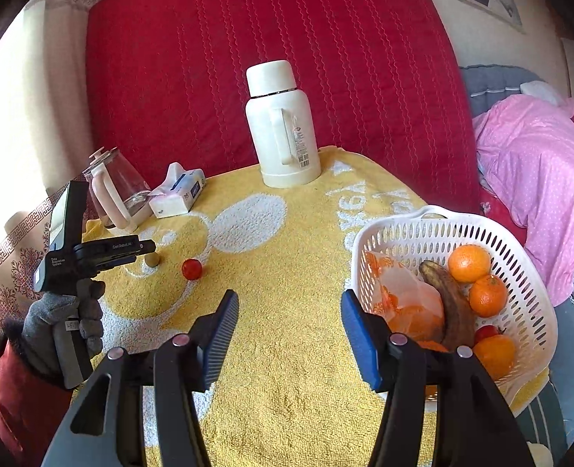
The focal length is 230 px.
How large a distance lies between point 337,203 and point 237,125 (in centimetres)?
60.7

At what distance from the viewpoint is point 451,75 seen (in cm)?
66.7

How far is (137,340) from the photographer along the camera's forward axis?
223 mm

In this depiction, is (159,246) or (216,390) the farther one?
(159,246)

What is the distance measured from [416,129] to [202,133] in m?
0.844

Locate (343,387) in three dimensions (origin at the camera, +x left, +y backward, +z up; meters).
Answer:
(-0.046, -0.154, -0.124)

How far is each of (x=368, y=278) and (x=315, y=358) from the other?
0.085 metres

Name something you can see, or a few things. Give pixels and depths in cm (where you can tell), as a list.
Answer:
- white basket (533, 292)
- small red tomato (192, 269): 28.6 cm
- brown banana (448, 303): 15.8 cm
- pink quilt (537, 170)

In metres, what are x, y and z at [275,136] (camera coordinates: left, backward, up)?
(0.019, -0.364, 0.160)

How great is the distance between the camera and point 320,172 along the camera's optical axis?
47.2 centimetres

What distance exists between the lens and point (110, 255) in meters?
0.193

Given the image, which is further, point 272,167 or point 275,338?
point 272,167

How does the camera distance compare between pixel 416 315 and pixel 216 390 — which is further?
pixel 216 390

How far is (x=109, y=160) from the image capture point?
38.8 centimetres

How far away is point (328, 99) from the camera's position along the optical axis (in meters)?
0.759

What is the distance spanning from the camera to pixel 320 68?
0.714 m

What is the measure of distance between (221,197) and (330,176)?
9.08 inches

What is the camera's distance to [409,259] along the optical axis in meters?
0.207
